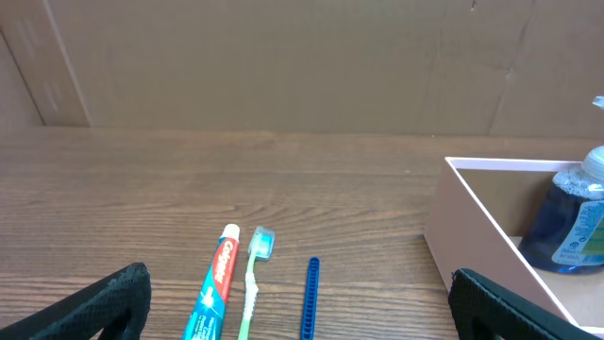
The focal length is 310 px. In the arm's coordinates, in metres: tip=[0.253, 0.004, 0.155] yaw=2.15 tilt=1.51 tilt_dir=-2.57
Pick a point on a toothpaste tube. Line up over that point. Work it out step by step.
Toothpaste tube: pixel (204, 326)
Going straight down, the gripper lands: below the image
Offset right in the image ≈ -0.074 m
Offset up in the image ≈ 0.083 m
Image right, in the arm's axes = (cos(yaw), sin(yaw)) = (cos(2.15), sin(2.15)) = (-0.547, 0.837)
Image up, in the arm's axes = (-sin(yaw), cos(yaw)) = (-0.837, -0.547)
Move = offset right * image right + offset up * image up = -0.074 * (-0.547, 0.837) + 0.083 * (-0.837, -0.547) = (-0.029, -0.107) m
Goal = tip + move = (0.253, 0.004) + (-0.029, -0.107) = (0.224, -0.103) m
Distance to move = sqrt((-0.029)^2 + (-0.107)^2) = 0.111 m
Lined up before the move (within 0.02 m)? 0.111 >= 0.02, so no
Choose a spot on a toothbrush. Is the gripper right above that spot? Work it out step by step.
Toothbrush: pixel (262, 239)
Going straight down, the gripper lands: below the image
Offset right in the image ≈ -0.038 m
Offset up in the image ≈ 0.186 m
Image right, in the arm's axes = (cos(yaw), sin(yaw)) = (cos(2.15), sin(2.15)) = (-0.547, 0.837)
Image up, in the arm's axes = (-sin(yaw), cos(yaw)) = (-0.837, -0.547)
Move = offset right * image right + offset up * image up = -0.038 * (-0.547, 0.837) + 0.186 * (-0.837, -0.547) = (-0.135, -0.134) m
Goal = tip + move = (0.253, 0.004) + (-0.135, -0.134) = (0.118, -0.130) m
Distance to move = sqrt((-0.135)^2 + (-0.134)^2) = 0.190 m
Lined up (within 0.02 m)? 0.190 >= 0.02, so no
